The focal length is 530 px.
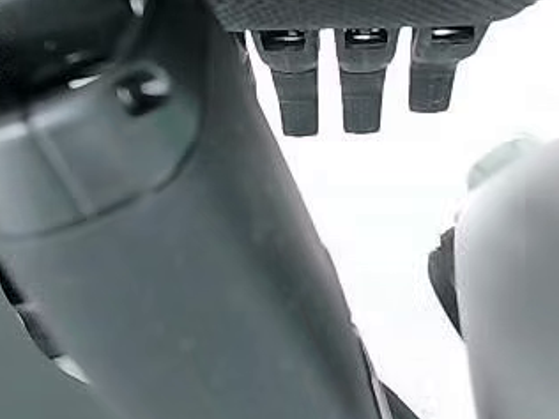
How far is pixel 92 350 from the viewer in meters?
0.06

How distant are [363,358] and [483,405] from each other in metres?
0.02

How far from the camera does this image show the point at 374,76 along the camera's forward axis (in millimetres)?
154

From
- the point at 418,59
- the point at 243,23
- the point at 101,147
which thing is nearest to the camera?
the point at 101,147

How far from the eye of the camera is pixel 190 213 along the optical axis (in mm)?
57

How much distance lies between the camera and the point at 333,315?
73mm

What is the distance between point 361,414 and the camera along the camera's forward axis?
3.14 inches

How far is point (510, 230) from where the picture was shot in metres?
0.09

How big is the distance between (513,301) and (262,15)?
2.26 inches

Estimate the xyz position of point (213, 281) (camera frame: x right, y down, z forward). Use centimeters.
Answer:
(-0.8, 0.8, 6.1)

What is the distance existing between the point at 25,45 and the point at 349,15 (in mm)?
49

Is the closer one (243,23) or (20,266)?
(20,266)

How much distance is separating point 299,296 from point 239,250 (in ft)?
0.04

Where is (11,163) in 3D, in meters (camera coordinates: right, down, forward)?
(-0.025, -0.004, 0.051)

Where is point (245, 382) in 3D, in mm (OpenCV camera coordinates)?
(-4, 22, 67)

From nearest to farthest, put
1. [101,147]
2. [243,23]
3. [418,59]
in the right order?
[101,147], [243,23], [418,59]

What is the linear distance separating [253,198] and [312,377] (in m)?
0.03

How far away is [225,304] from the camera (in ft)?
0.20

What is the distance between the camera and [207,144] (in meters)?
0.06

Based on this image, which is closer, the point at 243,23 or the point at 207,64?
the point at 207,64

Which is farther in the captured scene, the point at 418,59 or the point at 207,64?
the point at 418,59

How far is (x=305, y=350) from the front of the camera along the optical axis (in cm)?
6.9
